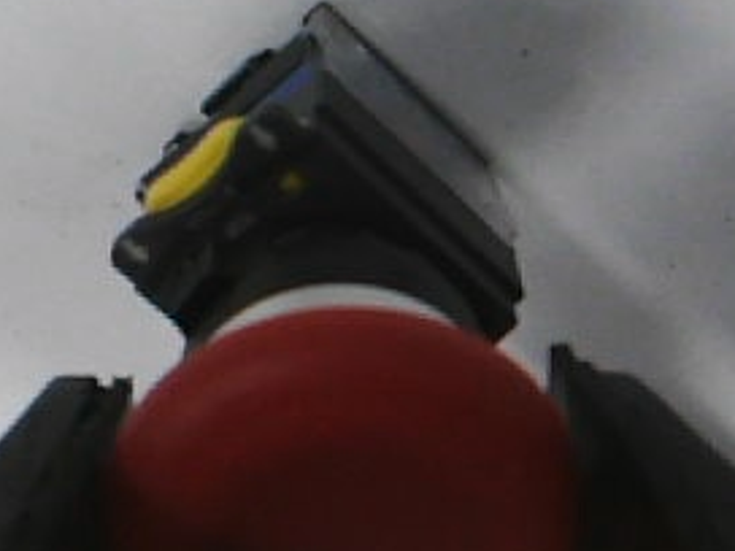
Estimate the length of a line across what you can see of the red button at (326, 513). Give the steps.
Real size: about 3.8 cm
Edges: (109, 513), (574, 513)
Apparent size = 574 - 109 = 465 px
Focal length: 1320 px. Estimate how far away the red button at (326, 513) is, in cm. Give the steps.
Distance from the camera = focal length * real size / apparent size = 1320 * 3.8 / 465 = 10.8 cm
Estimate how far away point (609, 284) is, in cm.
18.4
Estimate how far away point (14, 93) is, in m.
0.17
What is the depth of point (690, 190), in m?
0.18
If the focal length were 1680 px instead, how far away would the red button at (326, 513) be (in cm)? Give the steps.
Distance from the camera = focal length * real size / apparent size = 1680 * 3.8 / 465 = 13.7 cm
